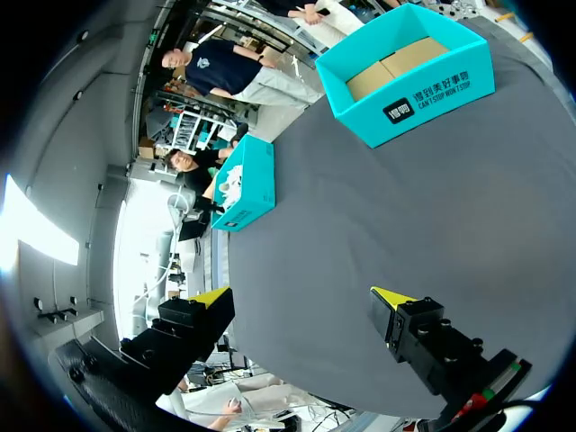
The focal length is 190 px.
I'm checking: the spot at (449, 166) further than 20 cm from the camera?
yes
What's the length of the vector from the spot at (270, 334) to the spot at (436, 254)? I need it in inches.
approximately 23.8 in
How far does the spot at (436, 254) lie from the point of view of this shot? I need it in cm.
approximately 27.3 cm
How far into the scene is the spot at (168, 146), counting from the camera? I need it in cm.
approximately 308.0 cm
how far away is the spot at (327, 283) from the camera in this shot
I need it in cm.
approximately 45.4 cm
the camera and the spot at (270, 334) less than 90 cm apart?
yes
